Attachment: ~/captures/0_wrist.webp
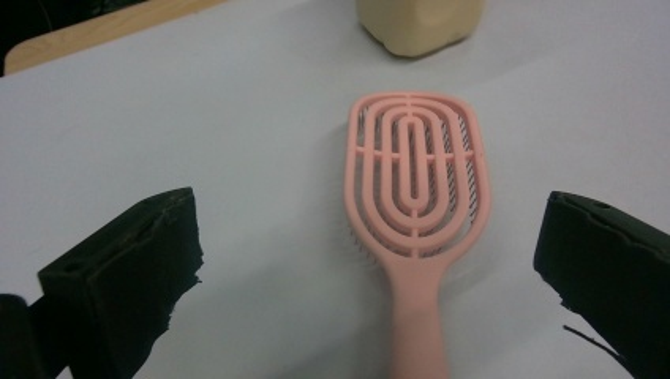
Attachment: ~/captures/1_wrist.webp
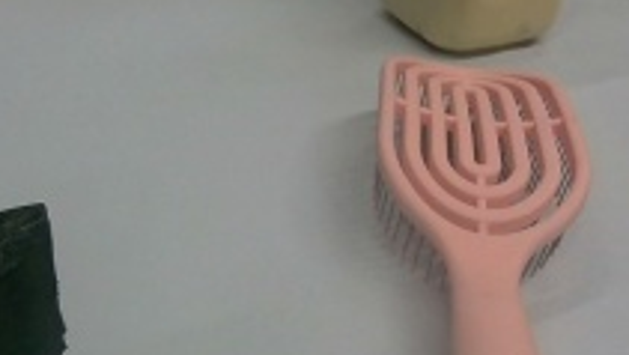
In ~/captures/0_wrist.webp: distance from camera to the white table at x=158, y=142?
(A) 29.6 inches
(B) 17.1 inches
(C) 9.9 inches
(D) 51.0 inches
(C) 9.9 inches

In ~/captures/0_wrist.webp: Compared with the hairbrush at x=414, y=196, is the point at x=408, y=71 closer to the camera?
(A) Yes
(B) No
(B) No

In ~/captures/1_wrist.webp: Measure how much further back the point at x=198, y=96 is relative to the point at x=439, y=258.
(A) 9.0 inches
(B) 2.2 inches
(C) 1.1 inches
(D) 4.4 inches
(D) 4.4 inches

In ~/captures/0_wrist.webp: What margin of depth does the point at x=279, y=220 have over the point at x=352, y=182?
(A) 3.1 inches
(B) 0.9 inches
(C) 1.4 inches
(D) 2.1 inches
(C) 1.4 inches

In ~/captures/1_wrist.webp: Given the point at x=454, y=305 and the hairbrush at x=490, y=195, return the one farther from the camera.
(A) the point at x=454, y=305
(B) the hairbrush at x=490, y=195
(B) the hairbrush at x=490, y=195

